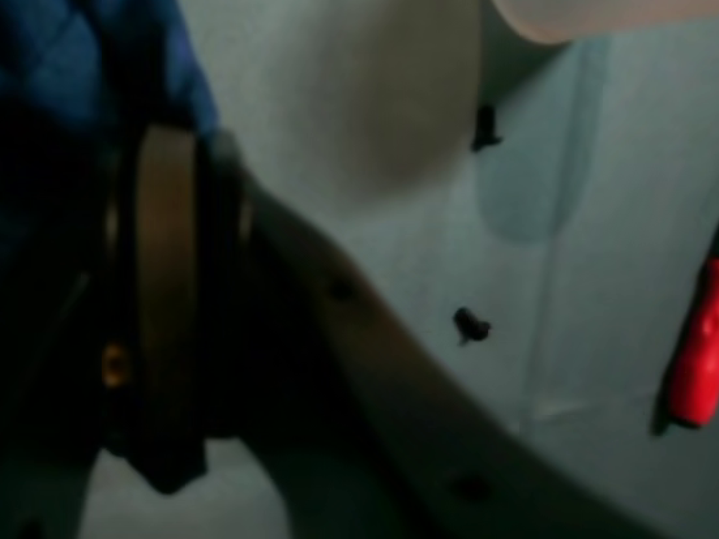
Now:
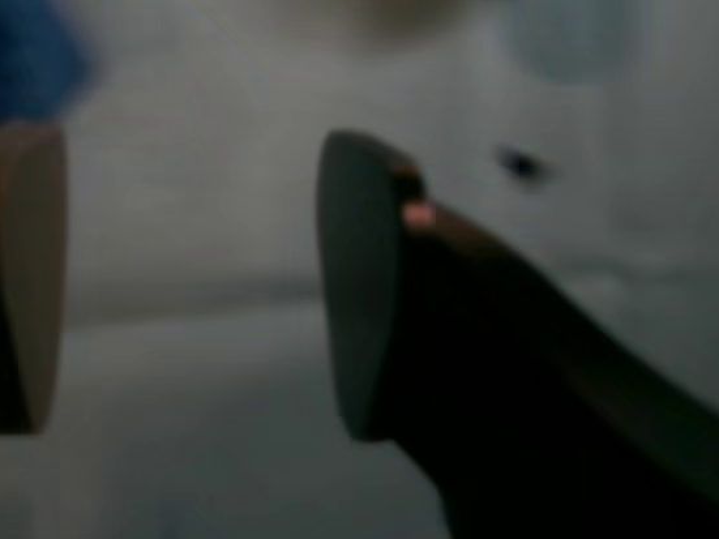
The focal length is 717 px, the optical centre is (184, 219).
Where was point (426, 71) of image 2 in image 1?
[405, 228]
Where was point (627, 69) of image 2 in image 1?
[566, 234]
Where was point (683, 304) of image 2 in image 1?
[555, 447]
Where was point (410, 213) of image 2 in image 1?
on the gripper
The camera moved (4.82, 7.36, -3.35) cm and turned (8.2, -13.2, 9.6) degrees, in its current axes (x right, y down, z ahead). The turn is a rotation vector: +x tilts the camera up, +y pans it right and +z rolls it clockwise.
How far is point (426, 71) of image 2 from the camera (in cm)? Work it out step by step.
Match in image 1: (405, 228)
Lens distortion: small
Without the rotation = (405, 228) rotated by (-8.2, 13.2, -9.6) degrees = (613, 281)
Shift in y = 281 - 71 = 210 px
Pixels from centre = 281 - 219 = 62 px
Depth = (focal length * move down - pixels from centre * move ahead) / shift = (717 * 7.36 - 62 * (-3.35)) / 210 = (5277.12 - (-207.7)) / 210 = 5484.82 / 210 = 26.1 cm
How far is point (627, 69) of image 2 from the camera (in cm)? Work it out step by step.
Match in image 1: (566, 234)
Lens distortion: small
Without the rotation = (566, 234) rotated by (-8.2, 13.2, -9.6) degrees = (822, 258)
Shift in x = 822 - 627 = 195 px
Pixels from centre = 822 - 184 = 638 px
Depth = (focal length * move right - pixels from centre * move ahead) / shift = (717 * 4.82 - 638 * (-3.35)) / 195 = (3455.94 - (-2137.3)) / 195 = 5593.24 / 195 = 28.7 cm
